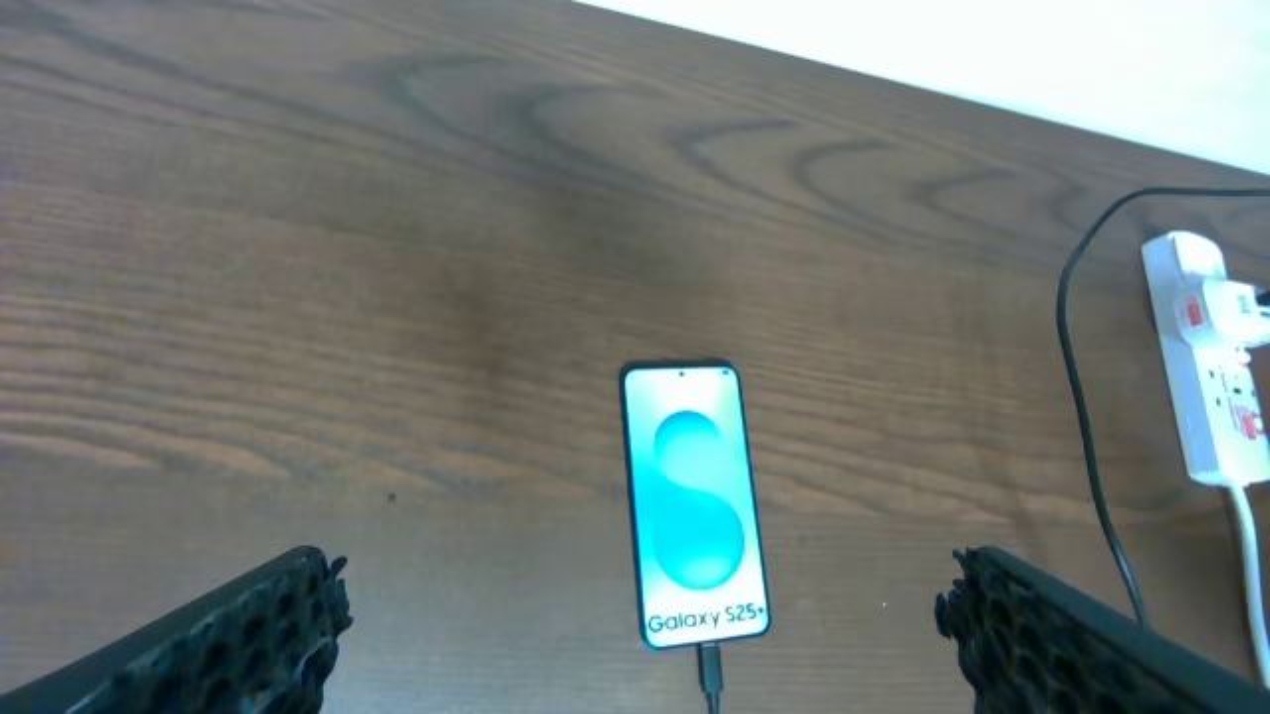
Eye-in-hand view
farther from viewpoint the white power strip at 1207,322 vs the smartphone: The white power strip.
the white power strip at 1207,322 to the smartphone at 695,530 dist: 42.7 cm.
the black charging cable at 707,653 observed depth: 35.2 cm.
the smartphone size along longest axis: 15.6 cm.
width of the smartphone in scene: 7.2 cm.
